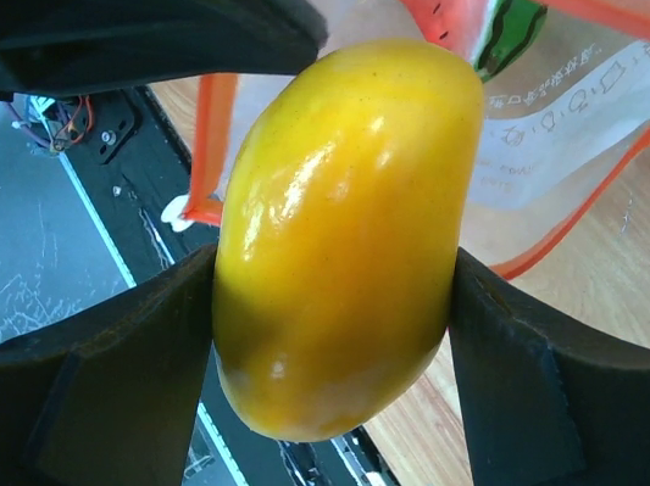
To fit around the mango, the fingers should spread 5.8cm.
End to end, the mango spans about 10.5cm.
